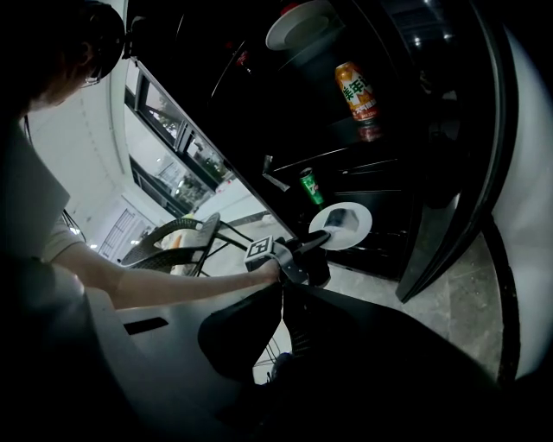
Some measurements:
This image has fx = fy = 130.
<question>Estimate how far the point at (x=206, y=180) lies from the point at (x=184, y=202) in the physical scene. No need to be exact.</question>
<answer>Just about 129 cm.</answer>
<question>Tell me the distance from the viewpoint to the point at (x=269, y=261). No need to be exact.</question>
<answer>Roughly 24 cm from the viewpoint.</answer>
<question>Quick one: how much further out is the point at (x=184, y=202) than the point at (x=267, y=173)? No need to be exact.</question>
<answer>It's 185 cm deeper.</answer>
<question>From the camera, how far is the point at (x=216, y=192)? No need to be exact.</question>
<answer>The camera is 140 cm from the point at (x=216, y=192).</answer>
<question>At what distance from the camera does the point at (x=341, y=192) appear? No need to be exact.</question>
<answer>The point at (x=341, y=192) sits about 39 cm away.</answer>
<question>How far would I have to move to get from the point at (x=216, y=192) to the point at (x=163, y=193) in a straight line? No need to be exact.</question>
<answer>Approximately 171 cm.</answer>
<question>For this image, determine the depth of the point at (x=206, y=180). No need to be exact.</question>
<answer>About 138 cm from the camera.</answer>
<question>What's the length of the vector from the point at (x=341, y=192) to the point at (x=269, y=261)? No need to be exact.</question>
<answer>approx 31 cm</answer>
